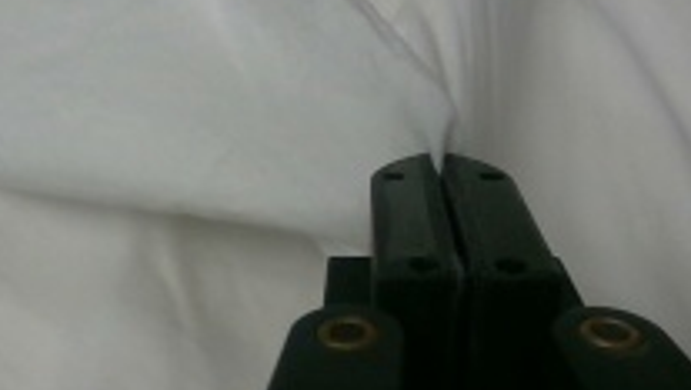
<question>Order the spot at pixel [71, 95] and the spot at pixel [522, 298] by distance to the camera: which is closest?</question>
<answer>spot at pixel [522, 298]</answer>
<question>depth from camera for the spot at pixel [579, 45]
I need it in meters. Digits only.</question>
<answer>0.190</answer>
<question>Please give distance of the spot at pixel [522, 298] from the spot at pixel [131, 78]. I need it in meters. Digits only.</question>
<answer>0.149</answer>
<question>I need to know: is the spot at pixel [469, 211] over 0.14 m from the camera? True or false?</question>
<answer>false</answer>
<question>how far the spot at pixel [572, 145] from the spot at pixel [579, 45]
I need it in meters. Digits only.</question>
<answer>0.029</answer>
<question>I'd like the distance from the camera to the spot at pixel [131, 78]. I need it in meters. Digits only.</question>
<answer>0.197</answer>
